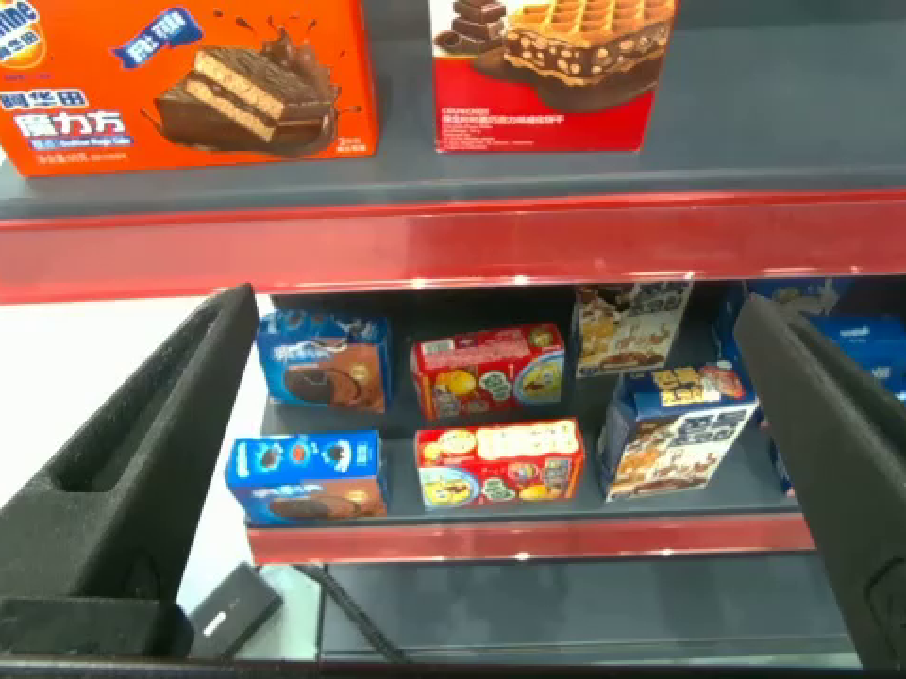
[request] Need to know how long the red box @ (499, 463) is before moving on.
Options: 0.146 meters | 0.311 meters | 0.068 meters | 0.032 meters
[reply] 0.146 meters
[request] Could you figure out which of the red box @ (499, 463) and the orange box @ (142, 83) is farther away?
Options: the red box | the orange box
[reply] the red box
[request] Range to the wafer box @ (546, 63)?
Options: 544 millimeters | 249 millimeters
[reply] 249 millimeters
